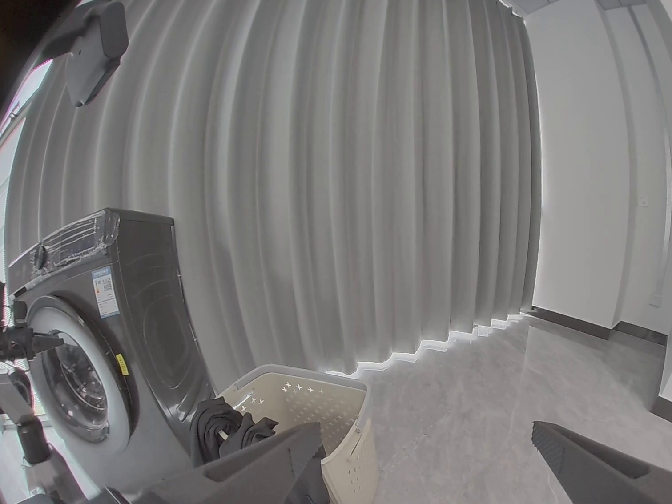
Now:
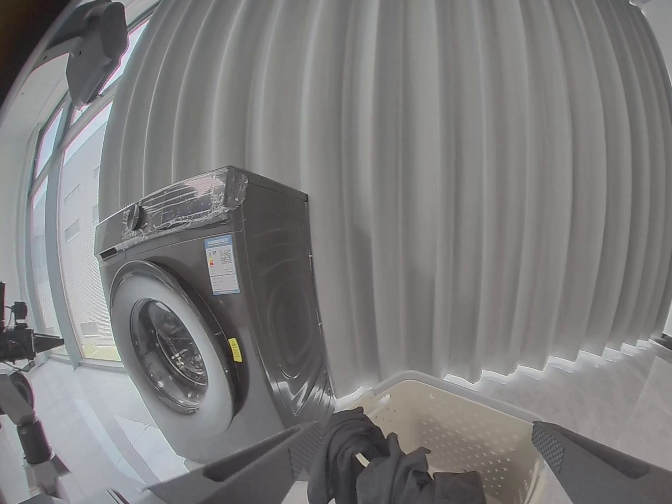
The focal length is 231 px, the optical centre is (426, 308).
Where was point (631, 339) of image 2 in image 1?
[500, 315]
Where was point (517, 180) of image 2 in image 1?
[363, 187]
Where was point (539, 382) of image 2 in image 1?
[413, 364]
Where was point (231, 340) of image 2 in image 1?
[118, 356]
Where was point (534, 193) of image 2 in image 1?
[380, 197]
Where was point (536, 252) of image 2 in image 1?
[388, 250]
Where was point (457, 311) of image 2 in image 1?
[321, 310]
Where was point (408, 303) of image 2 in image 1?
[275, 309]
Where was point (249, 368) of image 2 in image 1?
[135, 379]
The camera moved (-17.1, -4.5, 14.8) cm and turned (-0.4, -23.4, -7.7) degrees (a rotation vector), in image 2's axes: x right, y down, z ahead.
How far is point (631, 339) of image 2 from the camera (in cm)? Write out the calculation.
In image 1: (500, 315)
Lens distortion: too large to triangulate
Depth: about 123.2 cm
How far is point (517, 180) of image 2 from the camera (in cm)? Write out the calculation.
In image 1: (363, 187)
Lens distortion: too large to triangulate
Depth: about 81.6 cm
